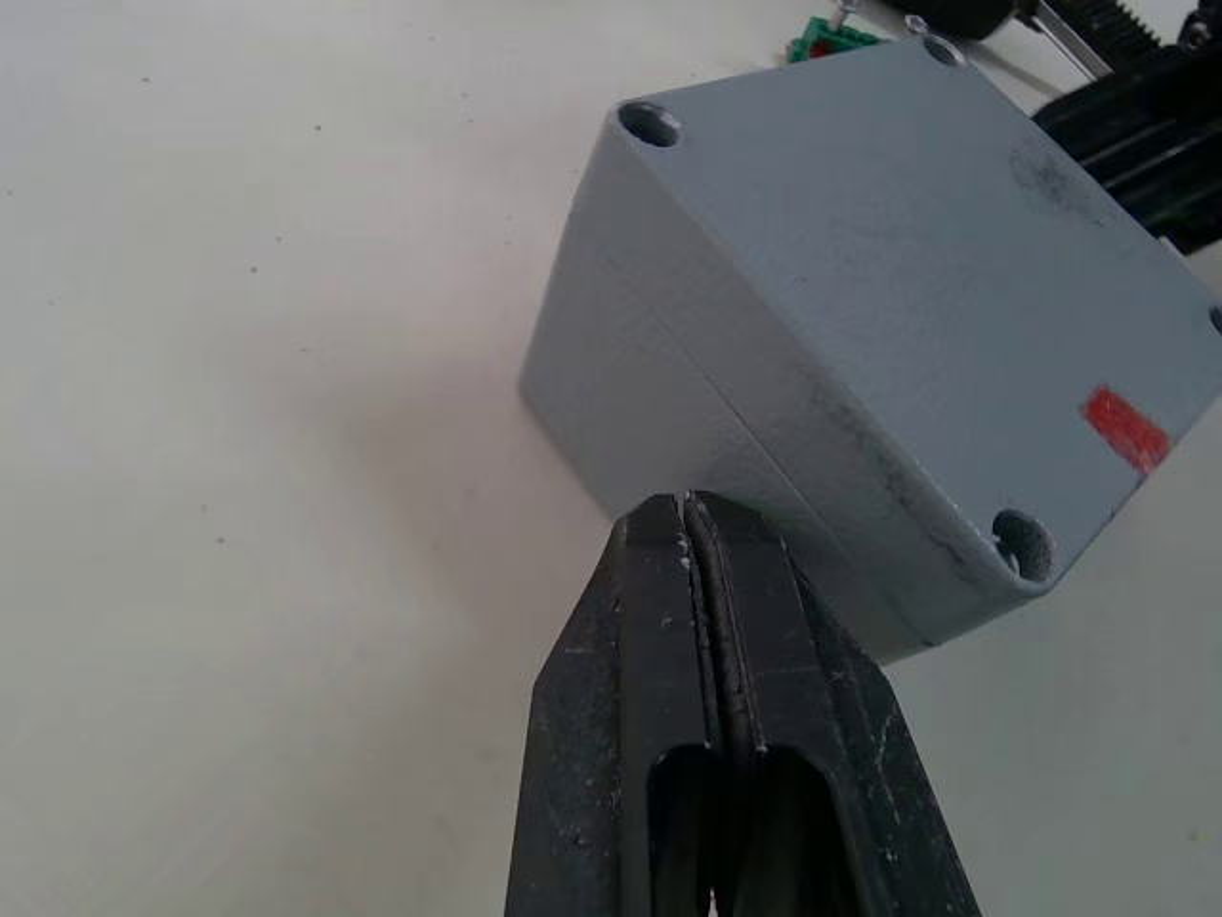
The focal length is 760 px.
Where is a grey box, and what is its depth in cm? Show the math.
Position in the image: (846, 304)
Edges: (603, 129), (1085, 544)
Apparent size = sqrt((1085 - 603)**2 + (544 - 129)**2) = 636 px
Physical size ~ 6.9 cm
Depth = focal length * physical size / apparent size = 760 * 6.9 / 636 = 8.2 cm
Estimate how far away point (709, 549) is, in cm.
8.2
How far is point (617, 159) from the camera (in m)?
0.088
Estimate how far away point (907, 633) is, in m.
0.085
